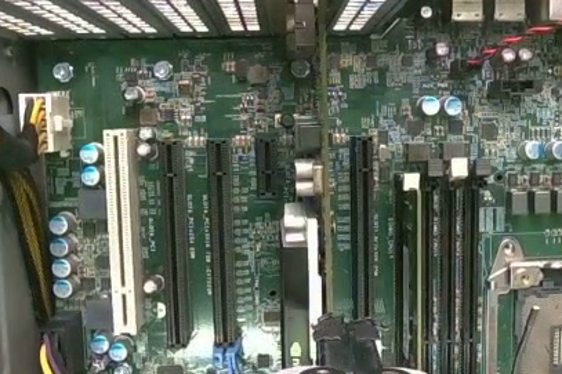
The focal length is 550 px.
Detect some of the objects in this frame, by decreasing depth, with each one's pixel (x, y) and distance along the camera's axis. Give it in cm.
1. silver cylindrical capacitor: [529, 151], 23.8 cm
2. black PCIe slot: [178, 318], 23.8 cm
3. black PCIe slot: [361, 148], 23.5 cm
4. black PCIe slot: [218, 151], 23.3 cm
5. silver cylindrical capacitor: [61, 268], 22.8 cm
6. silver cylindrical capacitor: [64, 222], 22.7 cm
7. silver cylindrical capacitor: [60, 247], 22.7 cm
8. silver cylindrical capacitor: [90, 153], 22.5 cm
9. white PCI slot: [120, 158], 22.1 cm

